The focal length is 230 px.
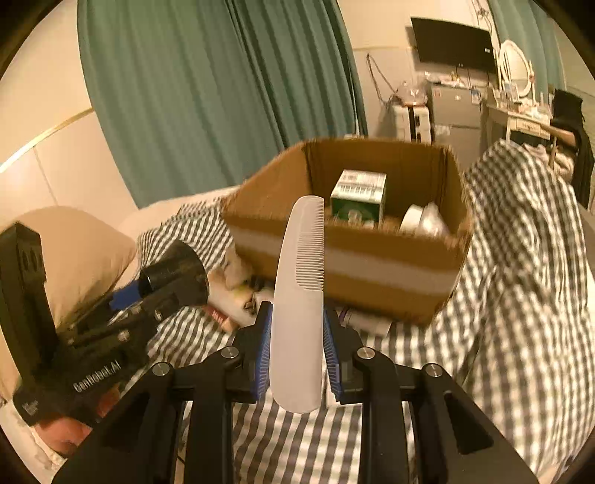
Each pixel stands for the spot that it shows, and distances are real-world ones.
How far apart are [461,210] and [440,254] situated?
0.055 metres

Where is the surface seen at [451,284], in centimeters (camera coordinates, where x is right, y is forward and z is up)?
(14.4, 17.7, -3.2)

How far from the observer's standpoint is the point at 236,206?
0.960 ft

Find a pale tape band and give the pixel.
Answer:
(372,268)

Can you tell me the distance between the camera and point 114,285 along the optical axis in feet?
1.646

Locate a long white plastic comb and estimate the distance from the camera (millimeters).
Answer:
[301,291], 119 millimeters

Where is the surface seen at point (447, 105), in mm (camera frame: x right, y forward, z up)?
(1044, 1098, 1000)

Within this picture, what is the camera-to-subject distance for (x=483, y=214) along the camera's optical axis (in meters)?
0.312

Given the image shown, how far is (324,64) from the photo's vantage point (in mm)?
1509

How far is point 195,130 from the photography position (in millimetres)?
1183

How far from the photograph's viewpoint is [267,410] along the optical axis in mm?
220

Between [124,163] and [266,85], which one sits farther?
[266,85]

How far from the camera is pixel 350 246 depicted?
203 millimetres

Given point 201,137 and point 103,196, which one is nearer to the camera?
point 103,196

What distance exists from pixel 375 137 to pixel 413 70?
746 mm

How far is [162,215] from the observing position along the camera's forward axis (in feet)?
2.365

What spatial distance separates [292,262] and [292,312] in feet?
0.097

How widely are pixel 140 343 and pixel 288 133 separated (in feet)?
7.489

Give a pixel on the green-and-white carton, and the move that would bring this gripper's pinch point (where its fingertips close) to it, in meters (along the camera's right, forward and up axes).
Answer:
(356, 197), offset (0.084, 0.188, 0.113)

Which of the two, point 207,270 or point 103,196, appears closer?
point 207,270
